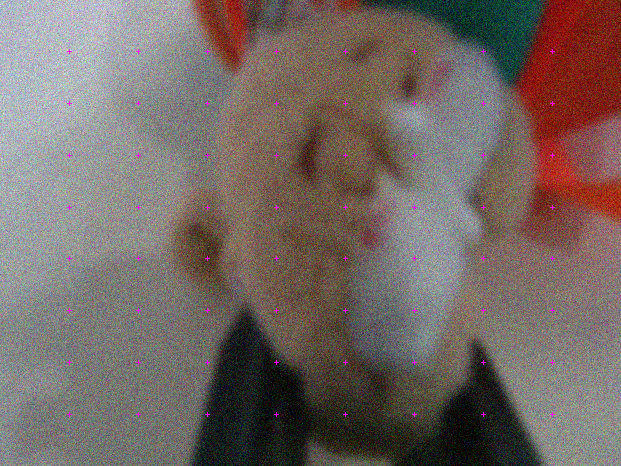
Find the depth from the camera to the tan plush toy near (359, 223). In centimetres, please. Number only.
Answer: 5.8
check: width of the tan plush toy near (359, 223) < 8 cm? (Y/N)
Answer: Y
